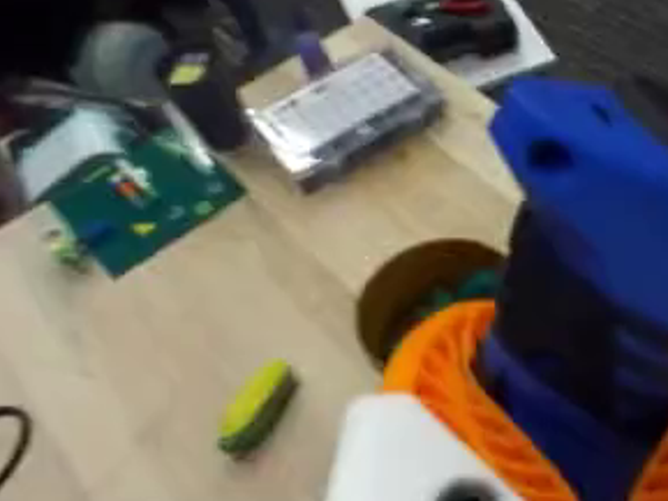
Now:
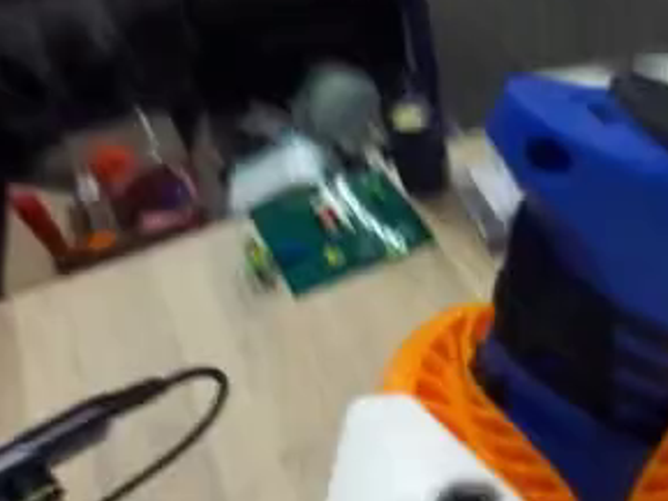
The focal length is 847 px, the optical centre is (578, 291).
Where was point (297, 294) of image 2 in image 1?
[114, 274]
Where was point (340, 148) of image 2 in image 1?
[131, 105]
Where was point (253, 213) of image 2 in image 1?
[50, 197]
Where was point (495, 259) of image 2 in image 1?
[312, 200]
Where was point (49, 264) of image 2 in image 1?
out of view
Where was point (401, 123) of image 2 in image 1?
[177, 75]
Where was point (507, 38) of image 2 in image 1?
out of view
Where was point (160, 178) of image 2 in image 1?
out of view
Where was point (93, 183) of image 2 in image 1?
out of view
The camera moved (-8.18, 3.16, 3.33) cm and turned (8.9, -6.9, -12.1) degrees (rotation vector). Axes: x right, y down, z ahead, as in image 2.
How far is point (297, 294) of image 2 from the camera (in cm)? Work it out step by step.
Same point in image 1: (114, 274)
Lens distortion: small
With the camera's turn undone = (114, 274) rotated by (-8.9, 6.9, 12.1) degrees = (238, 321)
Parallax in x = 238 - 297 = -59 px
Pixels from centre = 238 - 578 = -340 px
Depth = (focal length * move right - pixels from centre * move ahead) / parallax = (847 * (-8.18) - (-340) * 3.33) / (-59) = (-6928.46 - (-1132.2)) / (-59) = -5796.26 / (-59) = 98.2 cm
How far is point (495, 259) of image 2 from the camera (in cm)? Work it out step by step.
Same point in image 1: (312, 200)
Lens distortion: small
With the camera's turn undone = (312, 200) rotated by (-8.9, 6.9, 12.1) degrees = (432, 291)
Parallax in x = 432 - 495 = -63 px
Pixels from centre = 432 - 578 = -146 px
Depth = (focal length * move right - pixels from centre * move ahead) / parallax = (847 * (-8.18) - (-146) * 3.33) / (-63) = (-6928.46 - (-486.18)) / (-63) = -6442.28 / (-63) = 102.3 cm
